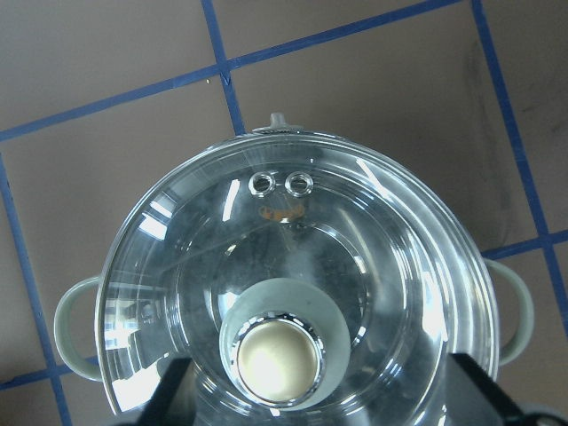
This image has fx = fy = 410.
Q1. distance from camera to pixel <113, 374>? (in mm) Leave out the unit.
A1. 258

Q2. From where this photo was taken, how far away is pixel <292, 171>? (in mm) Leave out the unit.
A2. 257

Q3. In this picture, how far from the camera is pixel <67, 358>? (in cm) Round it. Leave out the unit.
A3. 27

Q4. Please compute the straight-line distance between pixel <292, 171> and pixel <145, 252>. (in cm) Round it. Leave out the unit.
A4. 11

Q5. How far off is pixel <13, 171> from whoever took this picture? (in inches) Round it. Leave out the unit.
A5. 16

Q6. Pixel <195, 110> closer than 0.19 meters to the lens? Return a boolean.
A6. false

